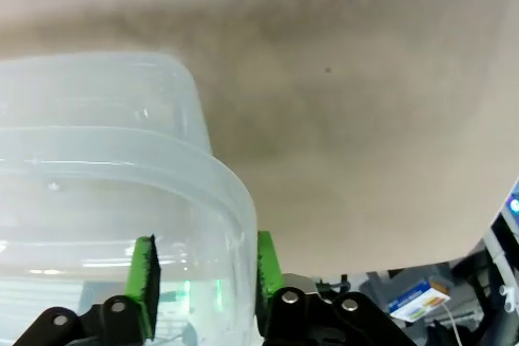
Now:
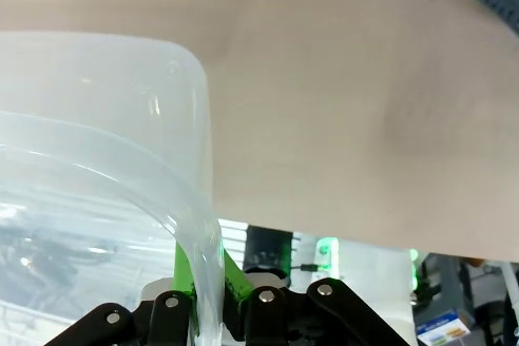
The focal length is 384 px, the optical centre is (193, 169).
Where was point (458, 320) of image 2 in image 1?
[432, 289]
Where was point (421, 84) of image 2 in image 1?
[75, 39]
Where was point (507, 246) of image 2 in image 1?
[416, 250]
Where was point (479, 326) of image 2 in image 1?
[465, 281]
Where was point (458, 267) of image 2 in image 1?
hidden
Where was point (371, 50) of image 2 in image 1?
out of view
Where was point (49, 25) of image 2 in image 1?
out of view
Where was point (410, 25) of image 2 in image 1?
out of view
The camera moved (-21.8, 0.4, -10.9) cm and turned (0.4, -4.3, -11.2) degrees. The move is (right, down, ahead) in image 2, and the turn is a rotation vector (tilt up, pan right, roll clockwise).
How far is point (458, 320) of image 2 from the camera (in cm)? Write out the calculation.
In image 1: (432, 289)
Lens distortion: too large to triangulate
Estimated depth ≈ 118.7 cm
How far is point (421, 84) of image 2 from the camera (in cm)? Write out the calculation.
In image 1: (75, 39)
Lens distortion: too large to triangulate
Estimated depth ≈ 27.5 cm
